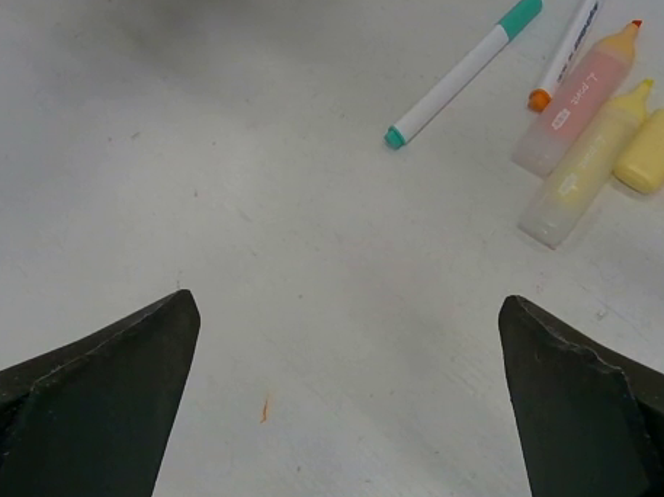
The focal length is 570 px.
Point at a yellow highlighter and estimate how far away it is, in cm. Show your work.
Location: (576, 182)
Opposite edges: (534, 237), (651, 81)
Apparent size = sqrt((651 - 534)^2 + (237 - 81)^2) = 195 px
True size: about 10.4 cm
Depth = focal length * true size / apparent size = 570 * 10.4 / 195 = 30.4 cm
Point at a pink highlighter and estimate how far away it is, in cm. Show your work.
Location: (605, 69)
Opposite edges: (524, 167), (640, 21)
Apparent size = sqrt((640 - 524)^2 + (167 - 21)^2) = 186 px
True size: about 10.5 cm
Depth = focal length * true size / apparent size = 570 * 10.5 / 186 = 32.2 cm
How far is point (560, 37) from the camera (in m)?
0.319
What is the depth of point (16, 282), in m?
0.350
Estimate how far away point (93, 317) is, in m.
0.330
